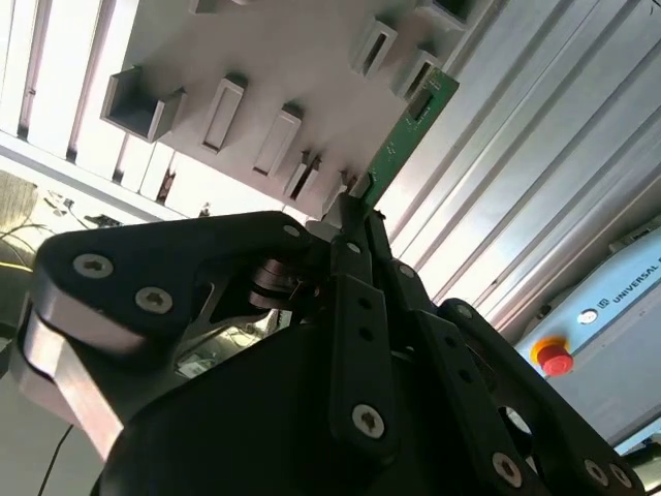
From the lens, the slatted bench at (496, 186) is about 13.8 inches away.
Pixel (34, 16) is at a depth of 11.5 inches.
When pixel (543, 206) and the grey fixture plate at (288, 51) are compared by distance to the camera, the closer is the grey fixture plate at (288, 51).
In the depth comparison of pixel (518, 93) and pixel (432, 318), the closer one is pixel (432, 318).
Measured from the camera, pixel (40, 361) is 3.0 inches away.
